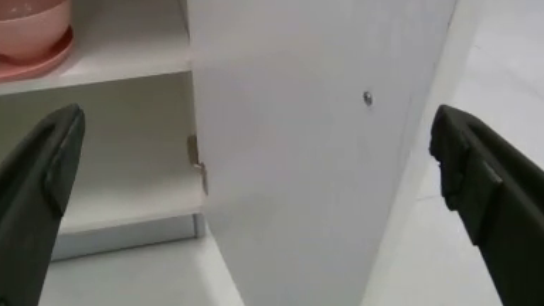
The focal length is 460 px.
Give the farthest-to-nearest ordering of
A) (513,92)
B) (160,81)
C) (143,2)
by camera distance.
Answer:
(513,92)
(160,81)
(143,2)

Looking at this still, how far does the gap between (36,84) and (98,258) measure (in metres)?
0.405

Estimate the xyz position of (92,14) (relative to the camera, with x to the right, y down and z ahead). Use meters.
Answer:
(-0.287, -0.220, 0.704)

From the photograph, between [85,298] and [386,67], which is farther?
[85,298]

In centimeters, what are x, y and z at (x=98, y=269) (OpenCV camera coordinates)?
(-32.4, 21.8, 84.1)

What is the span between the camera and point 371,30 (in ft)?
0.834

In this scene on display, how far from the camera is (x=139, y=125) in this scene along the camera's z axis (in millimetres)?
921

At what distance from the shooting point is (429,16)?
214 millimetres

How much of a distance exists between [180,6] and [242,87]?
0.316 meters

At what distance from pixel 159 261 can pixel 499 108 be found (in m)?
0.957

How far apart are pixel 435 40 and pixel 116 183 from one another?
71.6 centimetres

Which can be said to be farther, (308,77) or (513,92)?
(513,92)

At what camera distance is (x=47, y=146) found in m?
0.102

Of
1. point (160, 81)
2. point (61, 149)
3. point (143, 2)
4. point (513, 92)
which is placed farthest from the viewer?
point (513, 92)

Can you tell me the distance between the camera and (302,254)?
1.426 ft

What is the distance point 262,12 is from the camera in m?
0.373

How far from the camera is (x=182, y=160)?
865 mm

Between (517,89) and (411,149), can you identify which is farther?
(517,89)

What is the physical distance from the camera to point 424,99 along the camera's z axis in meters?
0.233

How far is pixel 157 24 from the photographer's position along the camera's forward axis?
682 millimetres

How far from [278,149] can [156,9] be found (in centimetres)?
42.0

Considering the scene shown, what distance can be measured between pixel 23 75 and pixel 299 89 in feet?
1.339

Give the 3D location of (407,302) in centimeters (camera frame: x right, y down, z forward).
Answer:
(23.4, 26.2, 84.9)
